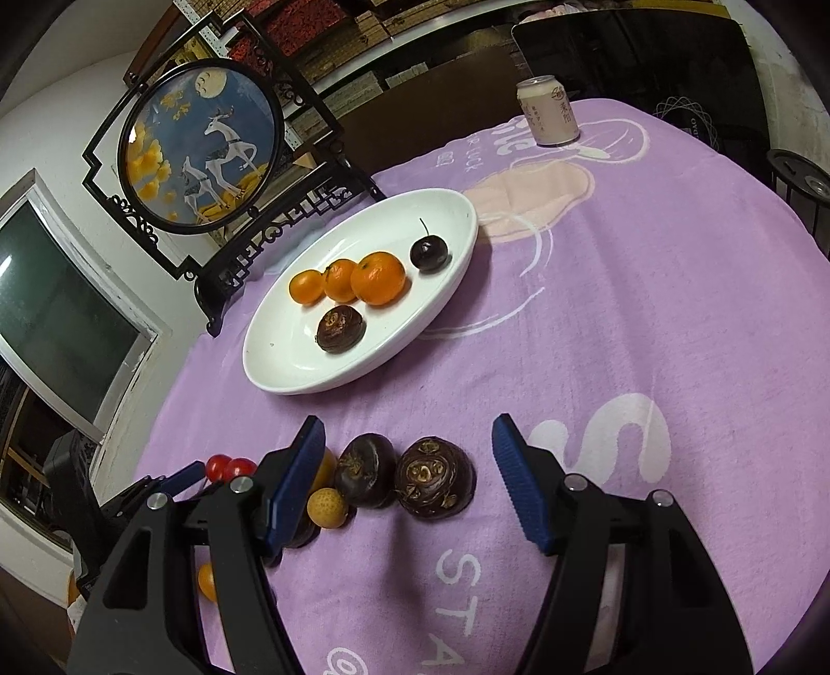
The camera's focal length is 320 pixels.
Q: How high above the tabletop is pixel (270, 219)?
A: Its height is 7.5 cm.
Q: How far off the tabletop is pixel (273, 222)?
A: Its height is 6.6 cm.
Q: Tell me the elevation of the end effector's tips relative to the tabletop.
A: The tips are 4.2 cm up.
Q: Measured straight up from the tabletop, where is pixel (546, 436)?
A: It's 0.0 cm up.
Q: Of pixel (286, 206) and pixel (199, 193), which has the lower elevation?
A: Pixel (286, 206) is lower.
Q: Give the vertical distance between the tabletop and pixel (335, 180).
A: It's 5.9 cm up.
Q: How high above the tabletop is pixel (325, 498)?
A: Its height is 1.9 cm.
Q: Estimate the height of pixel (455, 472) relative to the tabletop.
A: Its height is 1.6 cm.
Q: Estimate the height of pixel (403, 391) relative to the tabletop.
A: It's 0.0 cm up.
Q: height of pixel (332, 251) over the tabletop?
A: Its height is 1.8 cm.
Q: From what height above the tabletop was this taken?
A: It's 14.8 cm up.
